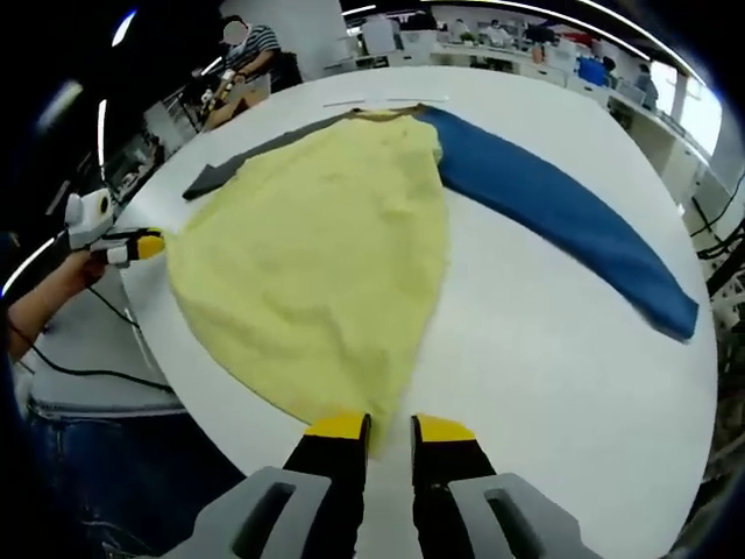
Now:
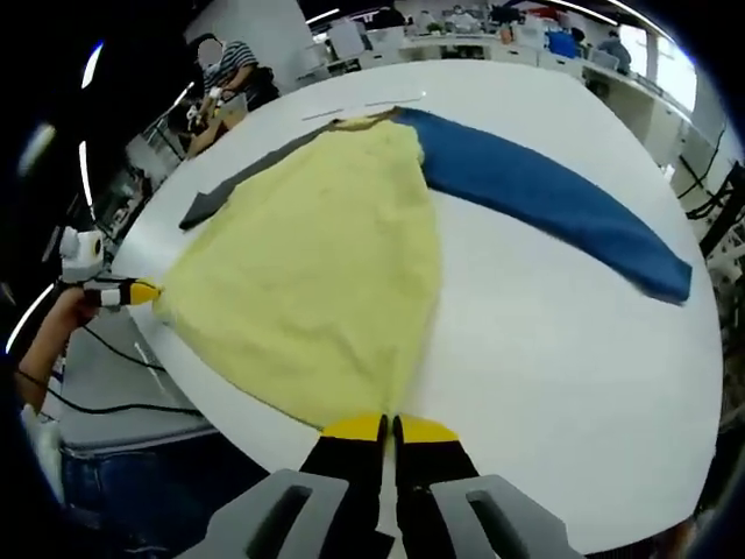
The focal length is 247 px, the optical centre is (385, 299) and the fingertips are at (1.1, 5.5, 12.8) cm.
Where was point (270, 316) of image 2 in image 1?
[264, 294]
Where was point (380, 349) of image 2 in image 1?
[372, 343]
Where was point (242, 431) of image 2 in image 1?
[214, 416]
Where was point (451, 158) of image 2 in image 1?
[469, 161]
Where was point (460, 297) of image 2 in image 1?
[463, 296]
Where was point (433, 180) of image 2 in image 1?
[449, 179]
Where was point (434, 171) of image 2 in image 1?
[451, 171]
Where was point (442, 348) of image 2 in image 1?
[440, 346]
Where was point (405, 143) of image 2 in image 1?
[424, 139]
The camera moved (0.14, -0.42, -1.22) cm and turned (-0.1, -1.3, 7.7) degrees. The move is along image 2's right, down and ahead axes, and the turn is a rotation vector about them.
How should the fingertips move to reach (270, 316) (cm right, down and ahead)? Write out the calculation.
In image 1: (264, 294)
Lens distortion: small
Corrected for the turn = (264, 294) rotated by (0.1, 1.3, -7.7) degrees = (271, 309)
Disparity in y = 309 - 316 = -7 px, too small to triangulate
Depth by eye ≈ 18.4 cm
Right of the camera ≈ -9.2 cm
Down from the camera ≈ 1.3 cm
Offset = (right, down, depth) - fingertips = (-9.2, 1.3, 18.4) - (1.1, 5.5, 12.8) = (-10.3, -4.2, 5.6) cm
Between the fingers? no
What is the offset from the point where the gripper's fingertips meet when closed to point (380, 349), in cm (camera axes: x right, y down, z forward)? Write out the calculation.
In image 1: (372, 343)
Lens distortion: small
Corrected for the turn = (372, 343) rotated by (0.1, 1.3, -7.7) degrees = (384, 343)
Disparity in y = 343 - 349 = -6 px, too small to triangulate
Depth by eye ≈ 14.8 cm
Right of the camera = (x - centre x) * depth / focal length = (380 - 385) * 14.8 / 247 = -0.3 cm
Down from the camera = (y - centre y) * depth / focal length = (349 - 299) * 14.8 / 247 = 3.0 cm
Offset = (right, down, depth) - fingertips = (-0.3, 3.0, 14.8) - (1.1, 5.5, 12.8) = (-1.4, -2.5, 2.0) cm
Between the fingers? no
